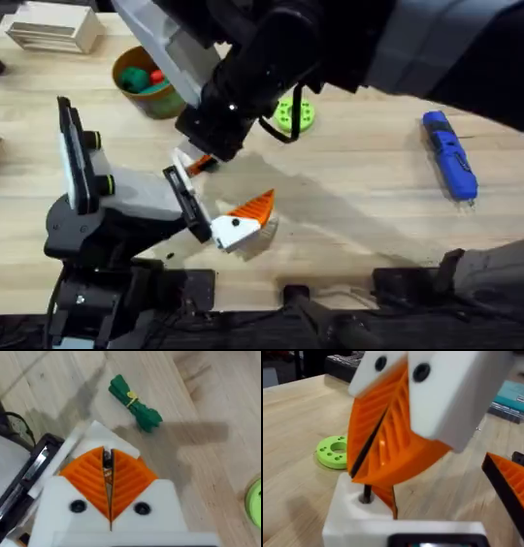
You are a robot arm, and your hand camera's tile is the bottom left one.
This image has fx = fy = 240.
> Along the viewing direction, how far away is the little green leafy vegetable at (x=135, y=405)? Reply in plain English.
The depth is 353 mm.
> Between point (x=105, y=383) and the little green leafy vegetable at (x=135, y=405), how far is it? Reply in plain English.
Around 65 mm.
> Checking: how far is point (x=106, y=366) from my camera right now? Reply in plain English.
Roughly 372 mm from the viewpoint.
> How far does point (x=256, y=483) lie from the point of view of this shot? Reply in plain English.
Close to 369 mm.
> Please tell me whether point (x=41, y=469) or point (x=136, y=440) is farther from the camera. Reply in plain English.
Looks like point (x=136, y=440).
> Quick one: depth of point (x=243, y=516)? Reply in plain English.
383 mm, roughly.
> is point (x=58, y=351) closer than 570 mm to the camera
yes
> Determine whether point (x=105, y=383) is positioned at a distance of less than 200 mm from the camera.
no
